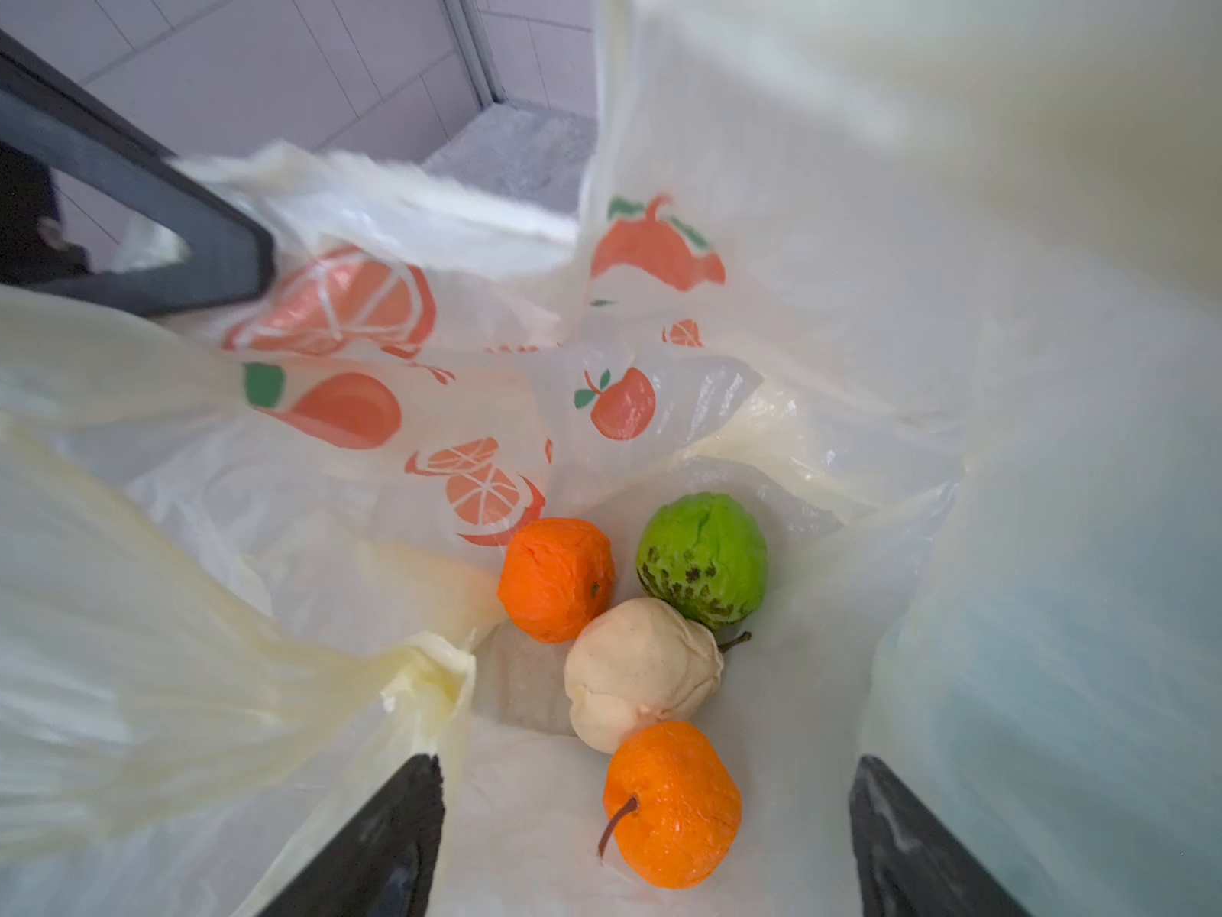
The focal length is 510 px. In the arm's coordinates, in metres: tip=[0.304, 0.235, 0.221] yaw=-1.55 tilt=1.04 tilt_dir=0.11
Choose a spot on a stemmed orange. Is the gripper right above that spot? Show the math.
Stemmed orange: pixel (674, 801)
Spot straight below the gripper: (695, 808)
Gap right in the image ≈ -0.008 m
Gap up in the image ≈ 0.002 m
Image right, in the arm's axes = (cos(yaw), sin(yaw)) = (cos(-1.55), sin(-1.55)) = (0.021, -1.000)
Image up, in the arm's axes = (-sin(yaw), cos(yaw)) = (1.000, 0.021)
Move = gap right × image right + gap up × image up = -0.008 × (0.021, -1.000) + 0.002 × (1.000, 0.021) = (0.002, 0.008) m
New position = tip + move = (0.304, 0.235) + (0.002, 0.008) = (0.306, 0.243) m
Length of the move = √(0.002² + 0.008²) = 0.008 m
Lined up (within 0.02 m)? 0.008 < 0.02, so yes
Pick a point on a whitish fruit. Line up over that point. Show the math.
Whitish fruit: pixel (643, 682)
Spot straight below the gripper: (695, 808)
Gap right in the image ≈ -0.022 m
Gap up in the image ≈ 0.047 m
Image right, in the arm's axes = (cos(yaw), sin(yaw)) = (cos(-1.55), sin(-1.55)) = (0.021, -1.000)
Image up, in the arm's axes = (-sin(yaw), cos(yaw)) = (1.000, 0.021)
Move = gap right × image right + gap up × image up = -0.022 × (0.021, -1.000) + 0.047 × (1.000, 0.021) = (0.047, 0.023) m
New position = tip + move = (0.304, 0.235) + (0.047, 0.023) = (0.351, 0.258) m
Length of the move = √(0.047² + 0.023²) = 0.052 m
Lined up already (within 0.02 m)? 0.052 ≥ 0.02, so no
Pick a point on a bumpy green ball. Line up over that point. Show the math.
Bumpy green ball: pixel (704, 558)
Spot straight below the gripper: (695, 808)
Gap right in the image ≈ 0.010 m
Gap up in the image ≈ 0.102 m
Image right, in the arm's axes = (cos(yaw), sin(yaw)) = (cos(-1.55), sin(-1.55)) = (0.021, -1.000)
Image up, in the arm's axes = (-sin(yaw), cos(yaw)) = (1.000, 0.021)
Move = gap right × image right + gap up × image up = 0.010 × (0.021, -1.000) + 0.102 × (1.000, 0.021) = (0.102, -0.008) m
New position = tip + move = (0.304, 0.235) + (0.102, -0.008) = (0.406, 0.227) m
Length of the move = √(0.102² + (-0.008)²) = 0.102 m
Lined up already (within 0.02 m)? 0.102 ≥ 0.02, so no
